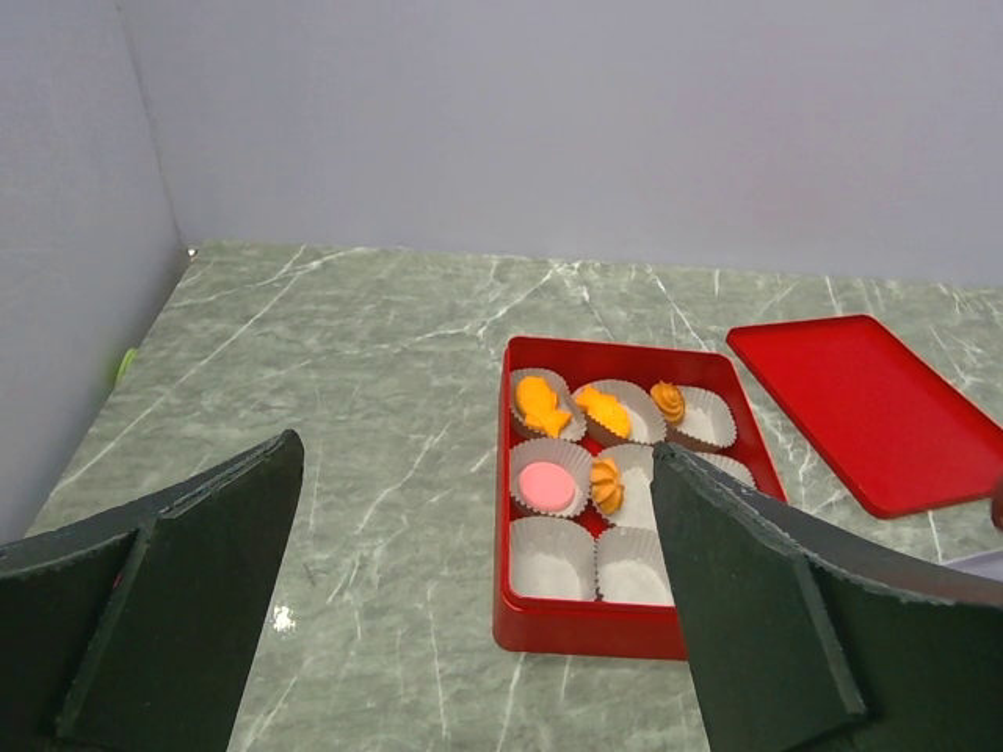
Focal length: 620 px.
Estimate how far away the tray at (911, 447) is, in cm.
58.5
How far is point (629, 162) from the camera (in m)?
0.69
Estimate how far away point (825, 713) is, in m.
0.07
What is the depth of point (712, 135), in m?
0.67
